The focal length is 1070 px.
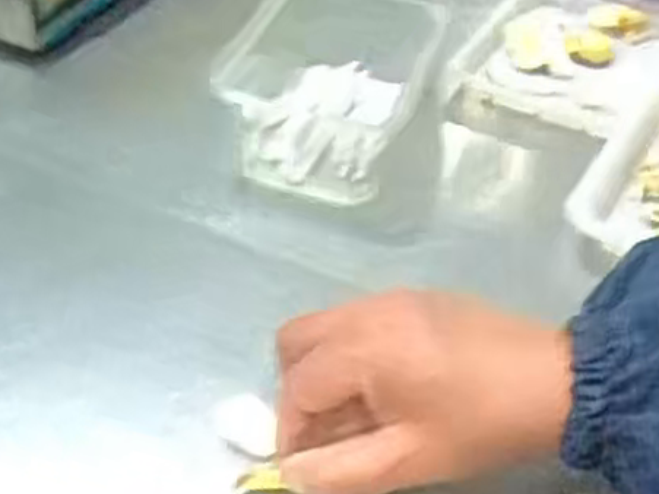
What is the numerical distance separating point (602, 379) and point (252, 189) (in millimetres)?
292

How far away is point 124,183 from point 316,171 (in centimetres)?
11.0

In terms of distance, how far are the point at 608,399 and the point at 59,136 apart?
38.9 centimetres

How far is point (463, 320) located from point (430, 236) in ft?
0.620

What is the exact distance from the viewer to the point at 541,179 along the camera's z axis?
0.707 metres

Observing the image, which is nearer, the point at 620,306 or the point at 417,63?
the point at 620,306

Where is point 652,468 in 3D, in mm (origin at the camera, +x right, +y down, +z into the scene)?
(119, 81, 392)

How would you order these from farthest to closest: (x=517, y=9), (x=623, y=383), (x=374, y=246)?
(x=517, y=9), (x=374, y=246), (x=623, y=383)

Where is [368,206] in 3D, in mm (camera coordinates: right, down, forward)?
(22, -23, 611)

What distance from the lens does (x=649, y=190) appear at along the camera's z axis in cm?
64.5

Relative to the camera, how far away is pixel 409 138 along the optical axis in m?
0.706

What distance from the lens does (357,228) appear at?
0.607 metres

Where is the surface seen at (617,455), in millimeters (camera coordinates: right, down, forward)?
(106, 77, 393)

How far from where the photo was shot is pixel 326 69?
716mm

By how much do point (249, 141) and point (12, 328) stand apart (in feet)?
0.604

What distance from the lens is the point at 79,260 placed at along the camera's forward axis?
0.571m

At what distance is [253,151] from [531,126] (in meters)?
0.196

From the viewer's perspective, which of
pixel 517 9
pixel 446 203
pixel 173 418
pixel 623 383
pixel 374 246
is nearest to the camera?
pixel 623 383

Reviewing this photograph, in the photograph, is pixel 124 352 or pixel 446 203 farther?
pixel 446 203

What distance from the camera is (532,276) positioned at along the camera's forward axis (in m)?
0.611

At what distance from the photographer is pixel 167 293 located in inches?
22.41

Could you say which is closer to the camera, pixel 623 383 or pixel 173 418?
pixel 623 383

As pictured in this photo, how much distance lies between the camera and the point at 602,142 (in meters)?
0.689
